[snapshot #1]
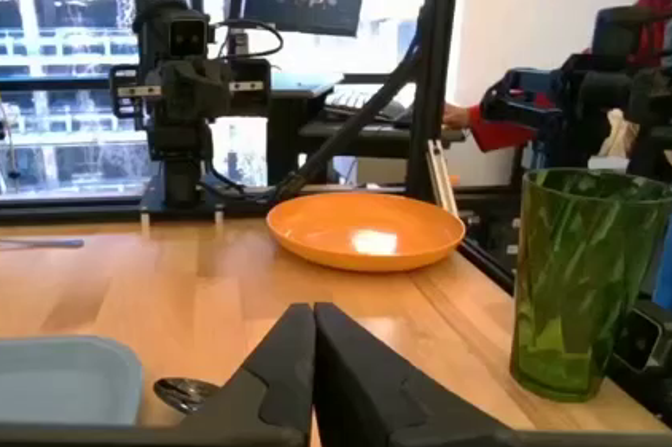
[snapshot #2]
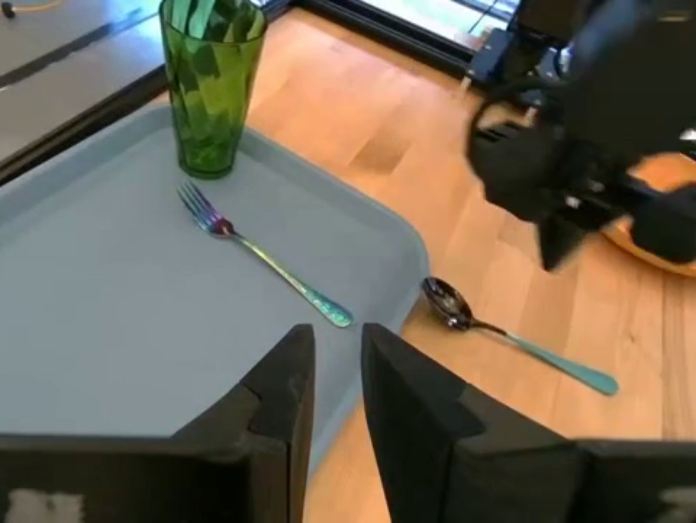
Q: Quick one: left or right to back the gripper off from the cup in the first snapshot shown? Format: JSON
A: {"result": "left"}
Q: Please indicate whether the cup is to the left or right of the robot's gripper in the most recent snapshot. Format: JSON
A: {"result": "left"}
